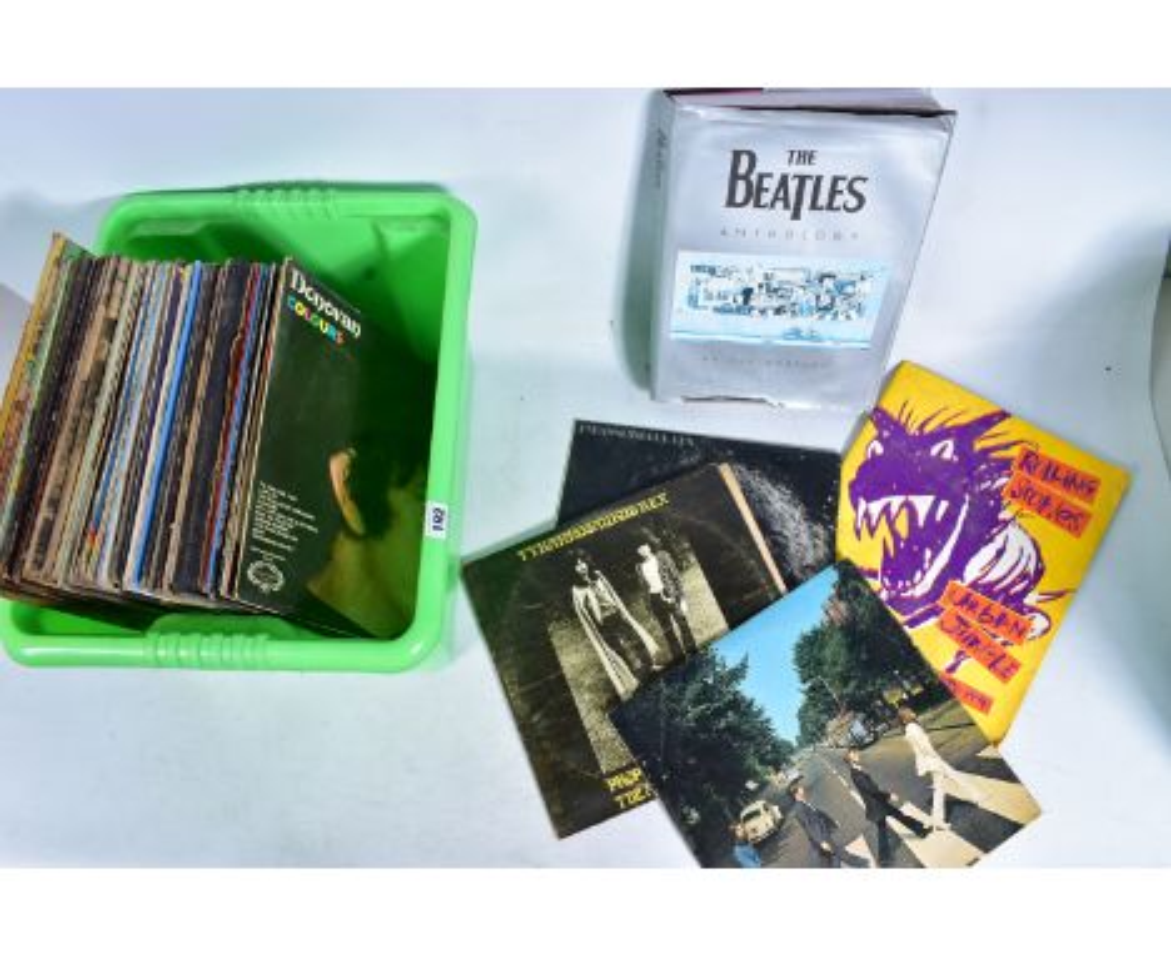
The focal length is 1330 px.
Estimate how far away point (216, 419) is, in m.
1.170
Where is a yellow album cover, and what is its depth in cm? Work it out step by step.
Pixel: (969, 534)
Endpoints: (919, 369), (1004, 734)
Size in the image = sqrt((1004 - 919)^2 + (734 - 369)^2) = 375 px
Real size: about 39.5 cm
Distance = focal length * real size / size in the image = 1330 * 39.5 / 375 = 140.1 cm
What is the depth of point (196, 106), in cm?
123.1
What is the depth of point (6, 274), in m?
1.403
